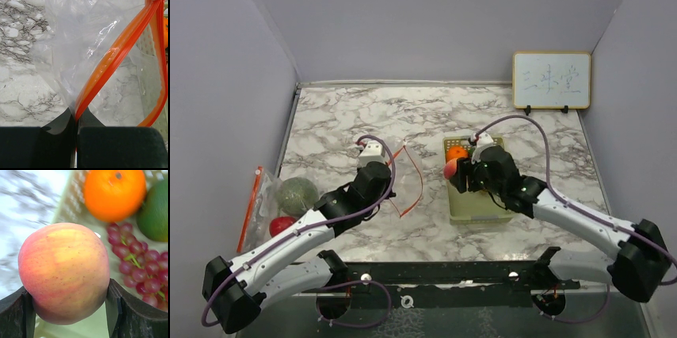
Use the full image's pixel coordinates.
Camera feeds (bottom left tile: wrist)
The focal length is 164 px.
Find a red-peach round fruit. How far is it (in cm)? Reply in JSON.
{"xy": [64, 271], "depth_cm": 9.6}
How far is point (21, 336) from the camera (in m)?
0.090
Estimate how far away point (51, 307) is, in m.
0.104
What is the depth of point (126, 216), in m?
0.197
